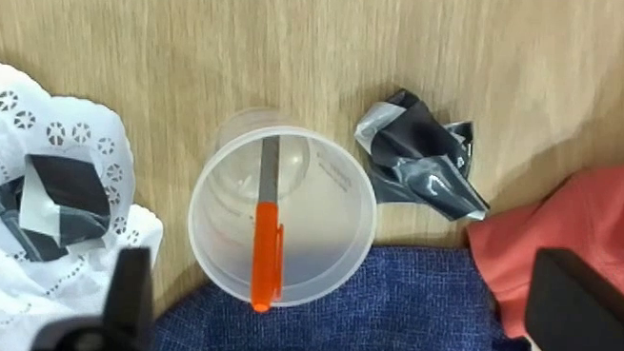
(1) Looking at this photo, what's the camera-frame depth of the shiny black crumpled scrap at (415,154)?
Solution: That's 44cm.
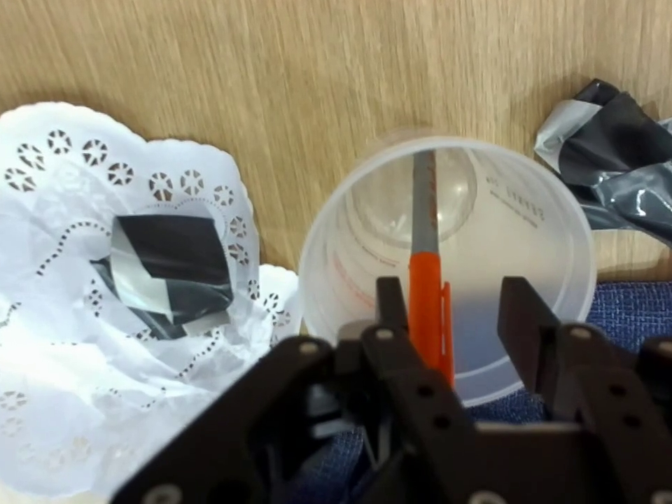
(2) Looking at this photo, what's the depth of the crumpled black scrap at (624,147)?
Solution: That's 22cm.
